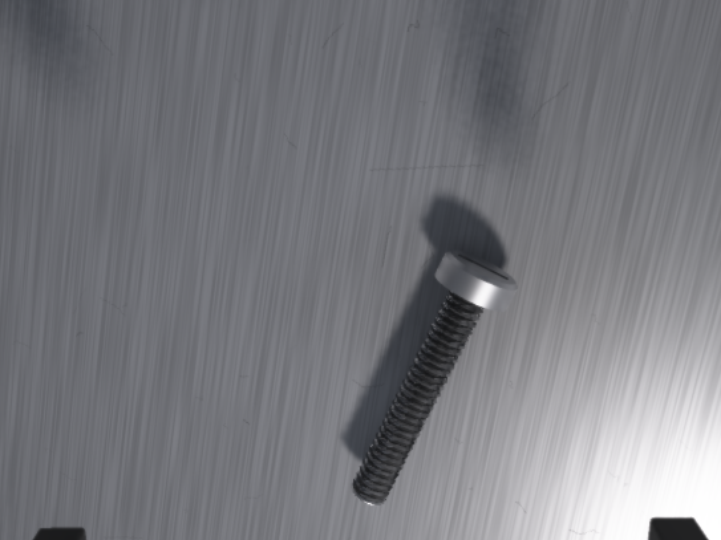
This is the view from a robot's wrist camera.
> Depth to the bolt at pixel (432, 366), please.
approximately 213 mm
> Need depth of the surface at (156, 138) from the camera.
approximately 230 mm
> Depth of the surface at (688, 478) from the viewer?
approximately 220 mm
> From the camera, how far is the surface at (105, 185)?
approximately 235 mm
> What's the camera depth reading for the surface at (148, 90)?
approximately 228 mm
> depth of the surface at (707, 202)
approximately 206 mm
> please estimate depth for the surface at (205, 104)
approximately 225 mm
